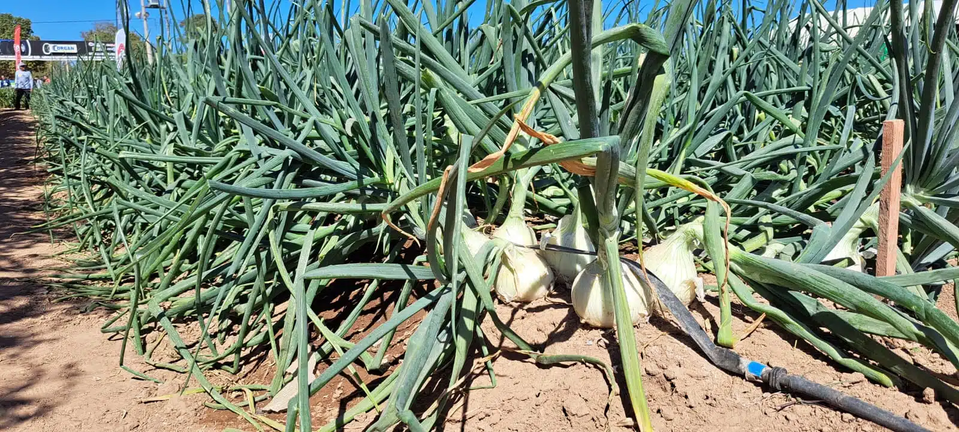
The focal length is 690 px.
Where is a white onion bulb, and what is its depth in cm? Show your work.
Pixel: (677, 262)
Endpoints: (672, 233), (684, 304)
Size in the image = sqrt((684 - 672)^2 + (304 - 233)^2) = 72 px
Physical size: about 10.4 cm
Depth = focal length * physical size / size in the image = 690 * 10.4 / 72 = 99.7 cm
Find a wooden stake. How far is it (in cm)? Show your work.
Pixel: (889, 199)
Endpoints: (885, 274), (893, 121)
Size in the image = sqrt((893 - 885)^2 + (274 - 121)^2) = 153 px
Physical size: about 22.1 cm
Depth = focal length * physical size / size in the image = 690 * 22.1 / 153 = 99.7 cm
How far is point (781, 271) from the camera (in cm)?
91.1
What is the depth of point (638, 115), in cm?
79.6
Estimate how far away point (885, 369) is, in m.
0.854
